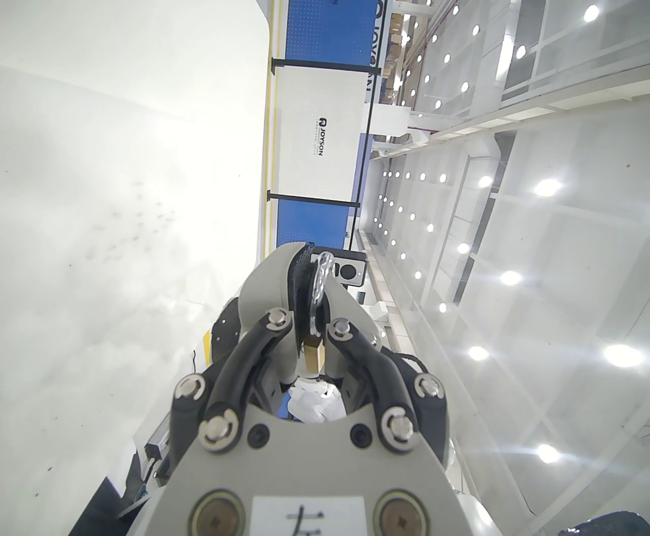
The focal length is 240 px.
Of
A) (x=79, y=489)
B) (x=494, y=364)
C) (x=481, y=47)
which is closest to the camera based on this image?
(x=79, y=489)

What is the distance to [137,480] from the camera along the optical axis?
73.4cm

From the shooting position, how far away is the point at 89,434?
215 millimetres

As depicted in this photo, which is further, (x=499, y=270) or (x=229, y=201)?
(x=499, y=270)

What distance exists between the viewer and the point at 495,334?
6.757 meters

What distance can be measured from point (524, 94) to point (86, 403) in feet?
30.950

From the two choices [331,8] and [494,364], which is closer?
[331,8]

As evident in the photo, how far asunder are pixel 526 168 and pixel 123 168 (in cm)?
904.2

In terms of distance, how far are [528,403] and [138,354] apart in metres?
8.226

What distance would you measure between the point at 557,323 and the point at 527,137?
506.5 cm

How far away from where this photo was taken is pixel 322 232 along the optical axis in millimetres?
3206

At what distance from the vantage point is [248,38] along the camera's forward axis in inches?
15.81

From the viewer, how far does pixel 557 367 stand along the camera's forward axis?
5.056 metres

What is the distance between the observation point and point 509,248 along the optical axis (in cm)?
676.0

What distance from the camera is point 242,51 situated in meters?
0.397

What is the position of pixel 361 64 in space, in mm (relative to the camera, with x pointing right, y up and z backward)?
(464, 2086, -2396)

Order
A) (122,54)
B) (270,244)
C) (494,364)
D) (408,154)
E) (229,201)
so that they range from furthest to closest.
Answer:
(408,154), (494,364), (270,244), (229,201), (122,54)

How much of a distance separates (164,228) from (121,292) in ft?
0.286

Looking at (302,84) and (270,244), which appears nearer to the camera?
(302,84)

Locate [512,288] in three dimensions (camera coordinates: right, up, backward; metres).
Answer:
(5.383, -0.554, -6.454)

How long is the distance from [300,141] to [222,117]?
8.826ft

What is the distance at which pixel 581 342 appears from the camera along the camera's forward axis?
182.23 inches

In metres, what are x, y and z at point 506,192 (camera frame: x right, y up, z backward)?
(5.691, 2.252, -7.018)
